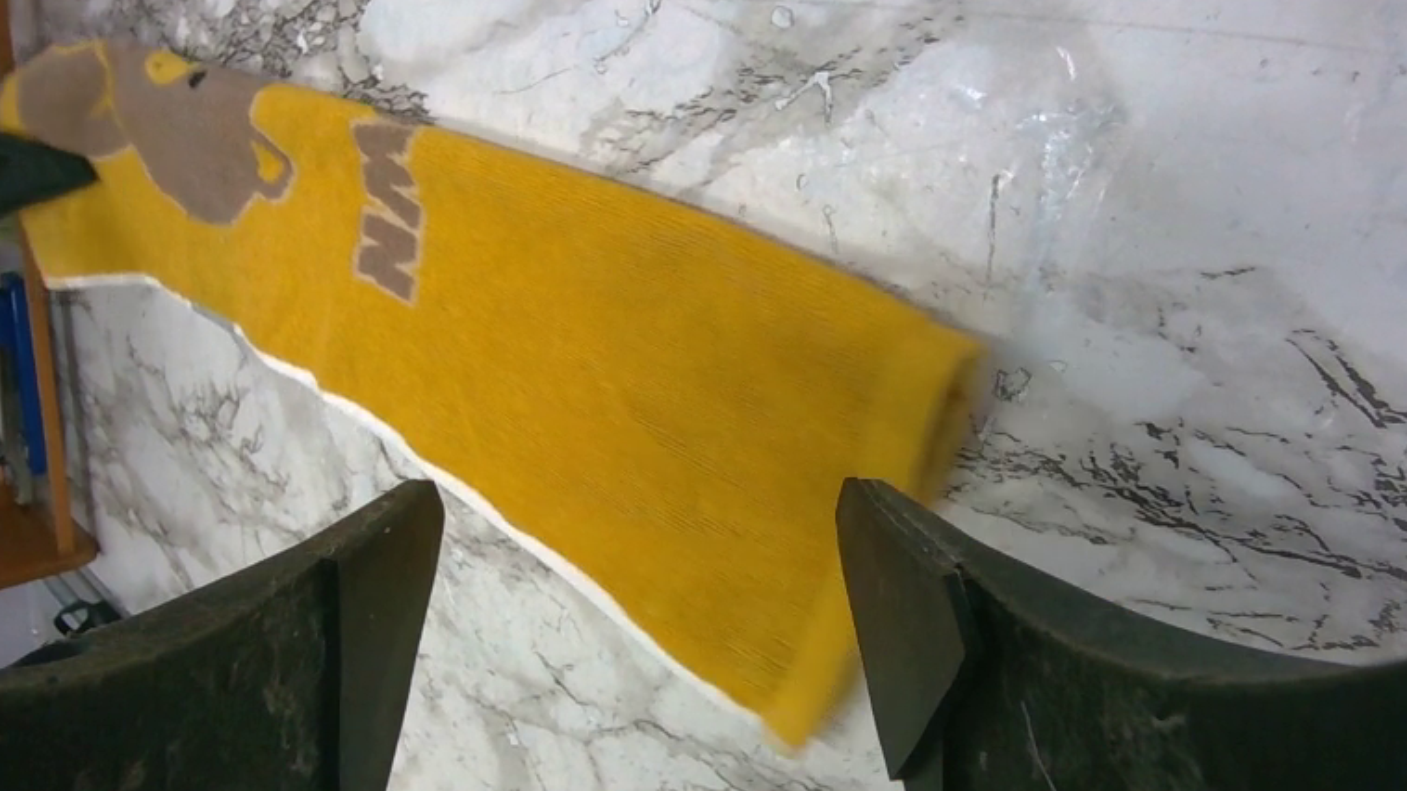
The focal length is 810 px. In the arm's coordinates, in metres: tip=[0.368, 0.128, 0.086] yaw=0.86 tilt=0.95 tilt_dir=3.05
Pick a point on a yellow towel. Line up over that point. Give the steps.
Yellow towel: pixel (646, 374)
Going straight down, the gripper lands at: (813, 435)
Offset right in the picture: about -0.053 m
Offset up in the picture: about 0.011 m
Picture right, in the arm's axes = (cos(yaw), sin(yaw)) = (cos(0.86), sin(0.86)) = (0.652, 0.758)
Picture up, in the arm's axes = (-sin(yaw), cos(yaw)) = (-0.758, 0.652)
Move = offset right * picture right + offset up * picture up = -0.053 * (0.652, 0.758) + 0.011 * (-0.758, 0.652) = (-0.043, -0.033) m
Target = tip + move = (0.368, 0.128) + (-0.043, -0.033) = (0.325, 0.095) m
Length of the move = sqrt((-0.043)^2 + (-0.033)^2) = 0.054 m
Already lined up (within 0.02 m)? 0.054 >= 0.02, so no
